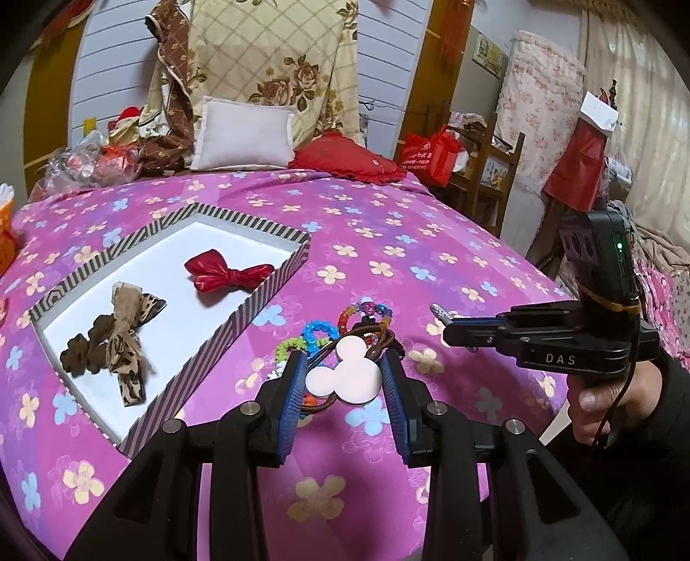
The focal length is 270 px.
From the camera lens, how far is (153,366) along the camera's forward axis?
18.7 cm

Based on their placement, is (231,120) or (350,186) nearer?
(350,186)

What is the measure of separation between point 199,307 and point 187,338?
4.6cm

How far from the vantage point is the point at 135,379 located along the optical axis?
0.16 metres

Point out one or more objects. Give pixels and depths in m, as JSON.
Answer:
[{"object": "red bow", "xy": [229, 274], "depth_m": 0.277}, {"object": "leopard bow", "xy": [125, 337], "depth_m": 0.162}, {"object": "white mouse-head ornament", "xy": [345, 378], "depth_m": 0.121}, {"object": "white pillow", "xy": [244, 134], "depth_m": 0.850}, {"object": "striped tray", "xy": [263, 298], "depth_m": 0.270}]

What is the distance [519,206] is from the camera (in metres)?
1.44

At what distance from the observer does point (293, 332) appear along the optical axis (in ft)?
0.87

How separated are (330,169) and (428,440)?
90.0 centimetres

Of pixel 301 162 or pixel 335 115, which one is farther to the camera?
pixel 335 115

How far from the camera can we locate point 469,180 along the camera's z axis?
1.20m

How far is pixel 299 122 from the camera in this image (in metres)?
1.02

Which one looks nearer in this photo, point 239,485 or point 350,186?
point 239,485

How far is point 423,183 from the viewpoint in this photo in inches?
49.34

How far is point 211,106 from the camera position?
2.639ft

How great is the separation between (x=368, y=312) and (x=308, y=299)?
0.07m

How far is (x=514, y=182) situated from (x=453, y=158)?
20.19 inches

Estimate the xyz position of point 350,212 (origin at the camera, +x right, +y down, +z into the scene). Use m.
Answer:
(0.012, -0.172, 0.572)

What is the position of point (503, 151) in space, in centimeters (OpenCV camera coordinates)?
(87.8, -77.0, 113.9)
